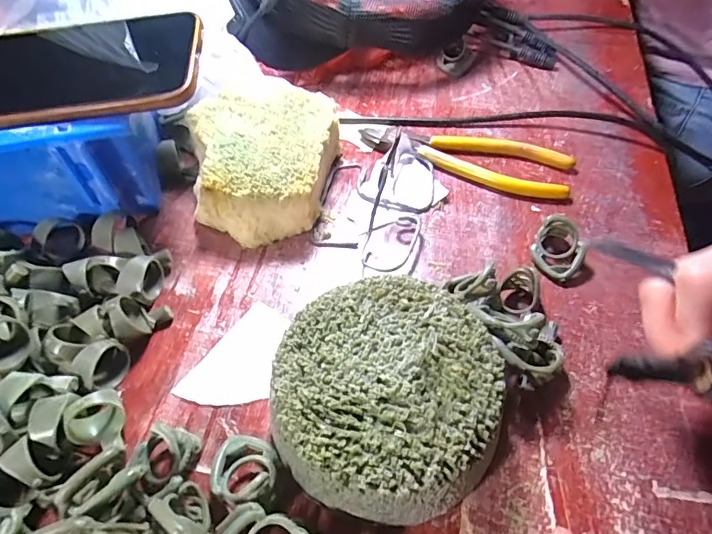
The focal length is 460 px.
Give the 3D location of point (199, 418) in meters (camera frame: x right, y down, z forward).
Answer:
(-0.079, 0.076, 0.234)

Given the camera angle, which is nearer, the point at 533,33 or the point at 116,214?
the point at 116,214

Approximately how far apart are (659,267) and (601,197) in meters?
0.13

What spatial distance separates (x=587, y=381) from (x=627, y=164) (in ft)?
0.61

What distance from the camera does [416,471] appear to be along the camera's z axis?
0.579 ft

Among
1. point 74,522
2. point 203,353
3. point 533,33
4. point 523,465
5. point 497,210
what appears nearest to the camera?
point 74,522

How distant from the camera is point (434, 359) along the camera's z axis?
20.1cm

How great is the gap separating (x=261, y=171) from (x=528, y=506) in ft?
0.75

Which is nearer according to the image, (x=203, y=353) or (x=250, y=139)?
(x=203, y=353)

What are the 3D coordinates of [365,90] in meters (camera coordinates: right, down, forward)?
(0.009, -0.153, 0.397)

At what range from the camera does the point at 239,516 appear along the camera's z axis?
0.617 feet

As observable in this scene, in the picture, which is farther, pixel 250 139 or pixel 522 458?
pixel 250 139

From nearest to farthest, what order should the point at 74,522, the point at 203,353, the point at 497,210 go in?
the point at 74,522, the point at 203,353, the point at 497,210

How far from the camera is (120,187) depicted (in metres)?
0.29

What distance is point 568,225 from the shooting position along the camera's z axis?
0.905ft

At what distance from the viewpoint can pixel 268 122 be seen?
308mm

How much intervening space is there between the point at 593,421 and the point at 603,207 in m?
0.15

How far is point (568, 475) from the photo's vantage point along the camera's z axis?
0.21 meters

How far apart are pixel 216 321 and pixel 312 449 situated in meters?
0.11

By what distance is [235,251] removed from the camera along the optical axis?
11.72 inches

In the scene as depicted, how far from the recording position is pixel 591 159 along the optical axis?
33.6 cm

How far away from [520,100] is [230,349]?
31.0 cm

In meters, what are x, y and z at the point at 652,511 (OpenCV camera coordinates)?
(0.132, 0.108, 0.201)
